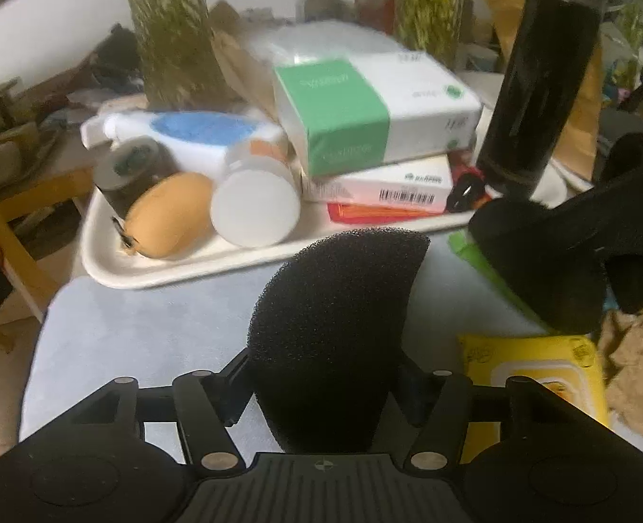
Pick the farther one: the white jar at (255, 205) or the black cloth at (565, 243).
the white jar
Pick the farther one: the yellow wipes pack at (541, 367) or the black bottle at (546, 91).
the black bottle
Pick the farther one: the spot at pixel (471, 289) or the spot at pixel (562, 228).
the spot at pixel (471, 289)
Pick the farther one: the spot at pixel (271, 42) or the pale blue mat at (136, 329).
the spot at pixel (271, 42)
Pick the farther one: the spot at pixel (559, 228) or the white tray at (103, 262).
the white tray at (103, 262)
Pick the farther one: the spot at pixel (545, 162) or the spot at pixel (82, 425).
the spot at pixel (545, 162)
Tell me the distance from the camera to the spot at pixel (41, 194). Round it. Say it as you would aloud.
forty-five centimetres
